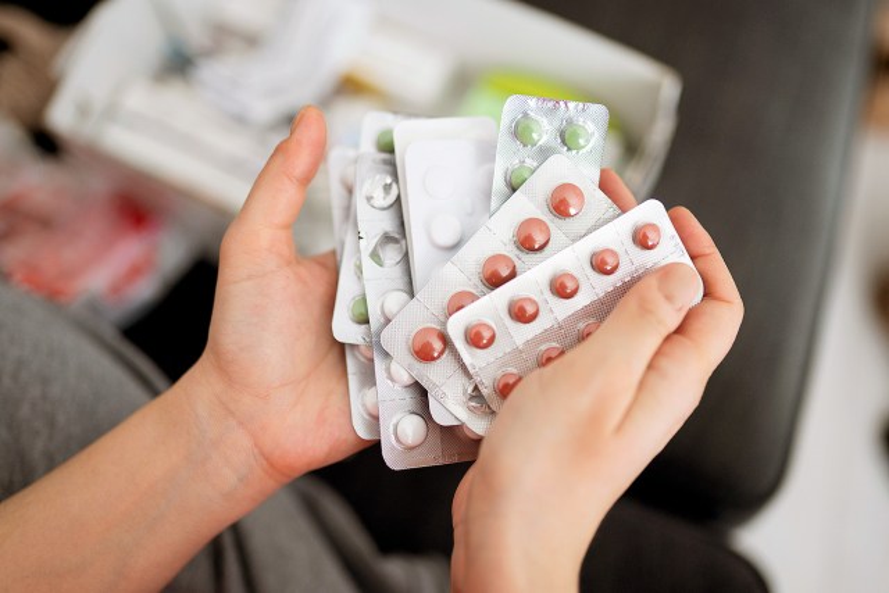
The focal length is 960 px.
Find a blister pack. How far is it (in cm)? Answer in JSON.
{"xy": [384, 306], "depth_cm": 32.0}
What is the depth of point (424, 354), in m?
0.303
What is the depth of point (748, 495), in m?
0.425
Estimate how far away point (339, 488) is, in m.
0.421
